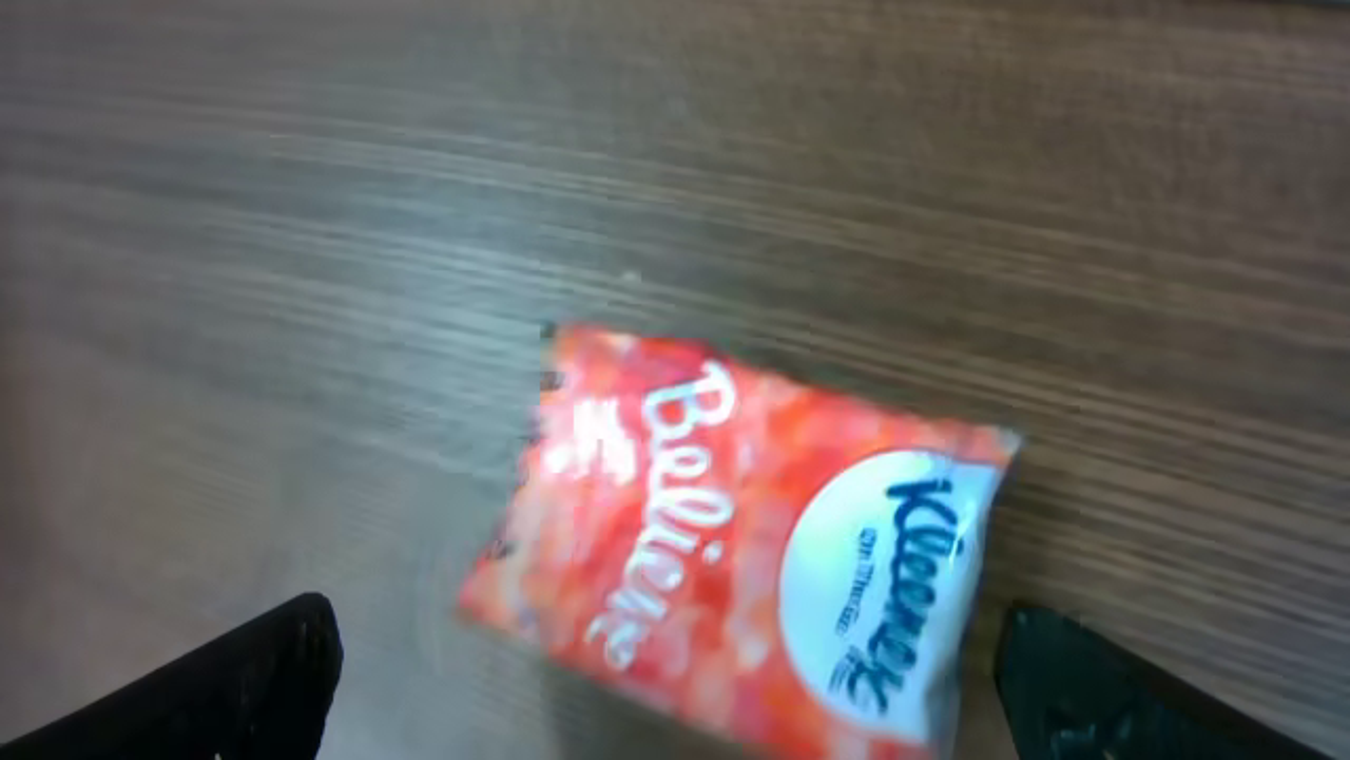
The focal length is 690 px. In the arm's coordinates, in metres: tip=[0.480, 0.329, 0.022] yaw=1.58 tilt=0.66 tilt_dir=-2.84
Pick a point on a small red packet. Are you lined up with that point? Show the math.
Small red packet: pixel (733, 558)
Going straight down, the gripper lands at: (667, 629)
Gap right in the image ~ 0.009 m
Gap up in the image ~ 0.010 m
Image right, in the arm's axes = (cos(yaw), sin(yaw)) = (cos(1.58), sin(1.58)) = (-0.009, 1.000)
Image up, in the arm's axes = (-sin(yaw), cos(yaw)) = (-1.000, -0.009)
Move = gap right * image right + gap up * image up = 0.009 * (-0.009, 1.000) + 0.010 * (-1.000, -0.009) = (-0.010, 0.009) m
Goal = tip + move = (0.480, 0.329) + (-0.010, 0.009) = (0.470, 0.338) m
Distance to move = sqrt((-0.010)**2 + 0.009**2) = 0.013 m
Lined up (within 0.02 m)? 0.013 < 0.02, so yes
